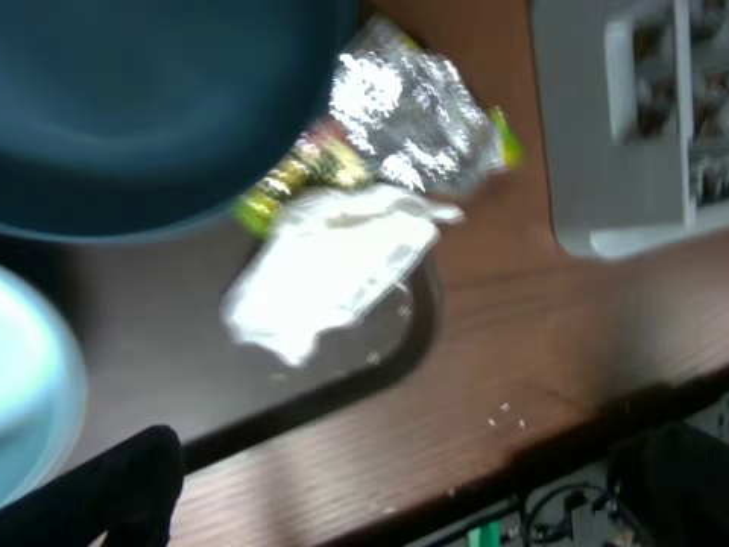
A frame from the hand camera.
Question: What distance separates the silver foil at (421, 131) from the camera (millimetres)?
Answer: 259 millimetres.

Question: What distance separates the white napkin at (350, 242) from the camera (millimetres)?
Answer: 267 millimetres.

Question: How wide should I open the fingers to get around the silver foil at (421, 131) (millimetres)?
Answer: 65 millimetres.

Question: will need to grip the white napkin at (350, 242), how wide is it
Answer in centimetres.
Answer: 7.2 centimetres.

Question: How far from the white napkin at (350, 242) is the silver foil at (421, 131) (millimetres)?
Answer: 70 millimetres.

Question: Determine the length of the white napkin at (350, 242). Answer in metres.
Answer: 0.119 metres.

